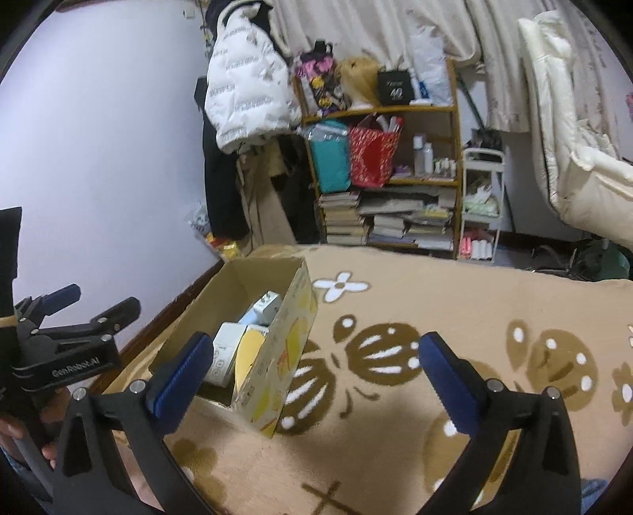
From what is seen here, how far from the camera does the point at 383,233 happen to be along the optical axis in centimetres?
117.2

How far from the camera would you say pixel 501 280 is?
388 mm

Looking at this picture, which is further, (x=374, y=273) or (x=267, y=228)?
(x=267, y=228)

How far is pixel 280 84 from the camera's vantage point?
77.8cm

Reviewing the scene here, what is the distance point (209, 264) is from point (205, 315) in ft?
3.665

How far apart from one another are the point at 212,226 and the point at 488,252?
53.01 inches

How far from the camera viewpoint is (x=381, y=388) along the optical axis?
11.11 inches

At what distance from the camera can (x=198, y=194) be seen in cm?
119.3

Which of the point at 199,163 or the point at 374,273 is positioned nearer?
the point at 374,273

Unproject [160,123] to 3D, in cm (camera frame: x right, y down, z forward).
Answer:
(-79.1, -70.6, 89.8)

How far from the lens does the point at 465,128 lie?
925 mm

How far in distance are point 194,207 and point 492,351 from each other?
1.361 metres

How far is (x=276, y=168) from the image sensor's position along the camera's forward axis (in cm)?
112.2

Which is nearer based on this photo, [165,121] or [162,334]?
[162,334]

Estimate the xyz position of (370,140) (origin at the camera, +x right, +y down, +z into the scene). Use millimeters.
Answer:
(214, -484, 867)

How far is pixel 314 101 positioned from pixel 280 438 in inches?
44.69

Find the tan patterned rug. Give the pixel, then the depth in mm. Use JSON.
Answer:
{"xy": [454, 302], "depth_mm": 375}

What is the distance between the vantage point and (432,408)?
9.41 inches
